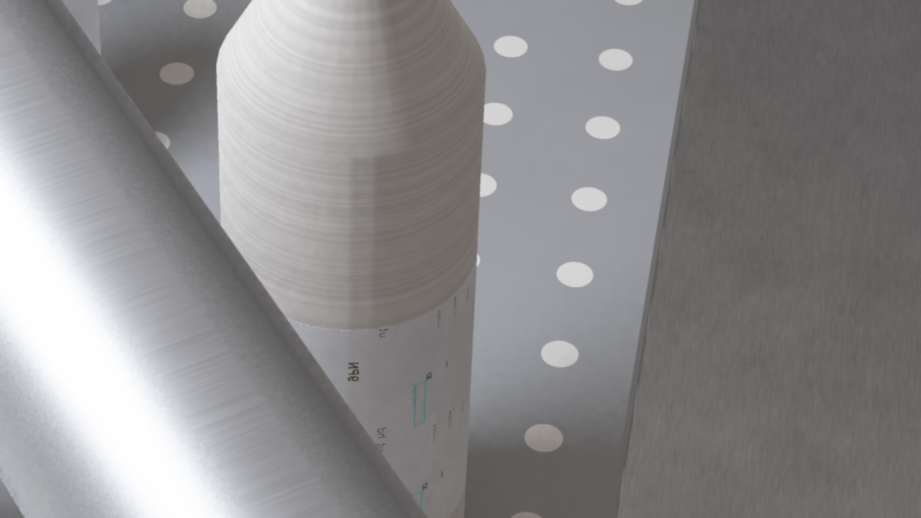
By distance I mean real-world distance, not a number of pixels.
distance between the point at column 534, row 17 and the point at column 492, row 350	0.22 meters
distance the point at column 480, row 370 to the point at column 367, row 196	0.26 meters
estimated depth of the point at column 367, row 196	0.99 meters
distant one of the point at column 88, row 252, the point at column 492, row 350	The point at column 492, row 350
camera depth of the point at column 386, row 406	1.06 meters
